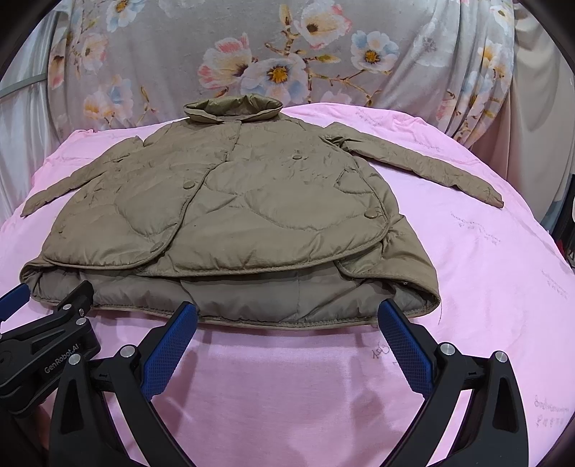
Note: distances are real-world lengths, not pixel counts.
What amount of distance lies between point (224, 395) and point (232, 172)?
0.681 feet

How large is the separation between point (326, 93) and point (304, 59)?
0.142 m

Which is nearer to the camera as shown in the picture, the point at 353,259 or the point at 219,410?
the point at 219,410

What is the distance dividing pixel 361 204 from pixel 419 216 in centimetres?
10.6

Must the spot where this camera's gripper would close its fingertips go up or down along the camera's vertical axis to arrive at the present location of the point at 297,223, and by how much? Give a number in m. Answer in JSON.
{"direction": "up", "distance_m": 0.050}

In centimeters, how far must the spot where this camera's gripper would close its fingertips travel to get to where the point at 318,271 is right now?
3.4

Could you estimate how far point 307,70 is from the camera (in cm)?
54.2

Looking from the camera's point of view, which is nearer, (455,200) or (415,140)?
(455,200)

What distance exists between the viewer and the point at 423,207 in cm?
26.5

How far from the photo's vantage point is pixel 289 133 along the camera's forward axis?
0.426 m

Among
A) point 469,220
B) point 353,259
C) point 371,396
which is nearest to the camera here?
point 371,396

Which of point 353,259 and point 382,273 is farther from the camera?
point 353,259

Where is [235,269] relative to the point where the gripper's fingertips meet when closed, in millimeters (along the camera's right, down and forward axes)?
(-35, -18, 11)

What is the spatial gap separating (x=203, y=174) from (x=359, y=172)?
0.189 metres

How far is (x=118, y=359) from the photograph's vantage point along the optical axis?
0.178 feet

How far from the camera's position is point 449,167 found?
14.68 inches

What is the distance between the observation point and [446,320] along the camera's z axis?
13.7 cm

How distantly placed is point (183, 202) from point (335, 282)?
0.483 feet

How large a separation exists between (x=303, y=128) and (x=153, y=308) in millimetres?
466

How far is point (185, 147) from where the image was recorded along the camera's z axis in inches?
14.50

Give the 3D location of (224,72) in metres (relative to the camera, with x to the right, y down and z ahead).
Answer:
(-0.200, -0.518, 0.521)

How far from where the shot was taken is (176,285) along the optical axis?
135mm

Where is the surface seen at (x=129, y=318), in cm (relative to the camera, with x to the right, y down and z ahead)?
(-12.2, 6.0, 13.1)

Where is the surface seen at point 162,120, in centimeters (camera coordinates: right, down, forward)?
(-44.3, -42.2, 60.7)

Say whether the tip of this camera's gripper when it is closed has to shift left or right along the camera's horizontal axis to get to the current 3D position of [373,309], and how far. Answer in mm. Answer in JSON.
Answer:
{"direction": "right", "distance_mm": 48}

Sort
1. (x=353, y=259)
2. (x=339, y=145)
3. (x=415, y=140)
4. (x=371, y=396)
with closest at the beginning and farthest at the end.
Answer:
1. (x=371, y=396)
2. (x=353, y=259)
3. (x=339, y=145)
4. (x=415, y=140)

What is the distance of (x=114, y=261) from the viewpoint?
0.135 m
